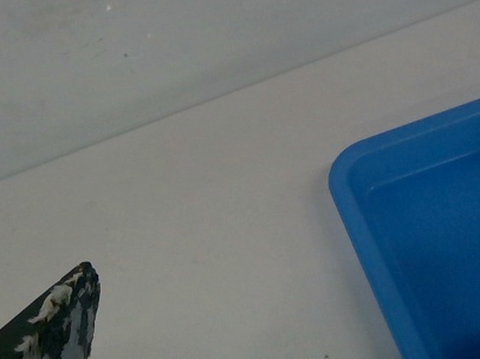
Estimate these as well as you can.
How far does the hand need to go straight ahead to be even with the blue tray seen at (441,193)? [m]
0.207 m
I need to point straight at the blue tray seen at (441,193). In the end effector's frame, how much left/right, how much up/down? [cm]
right: 12.3 cm and down: 11.5 cm
